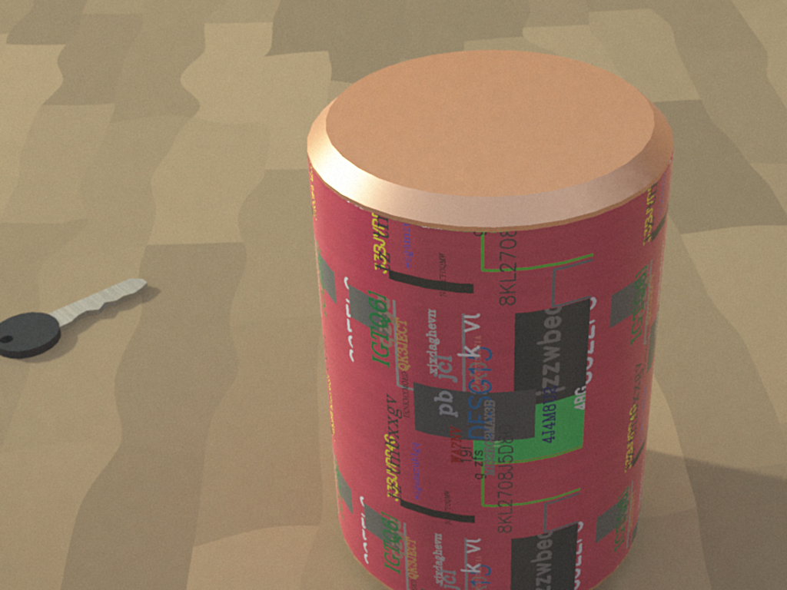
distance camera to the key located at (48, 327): 15 in.
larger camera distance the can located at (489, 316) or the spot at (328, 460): The spot at (328, 460).
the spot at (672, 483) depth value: 13 in.
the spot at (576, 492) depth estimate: 11 in.
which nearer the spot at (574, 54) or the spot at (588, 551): The spot at (588, 551).
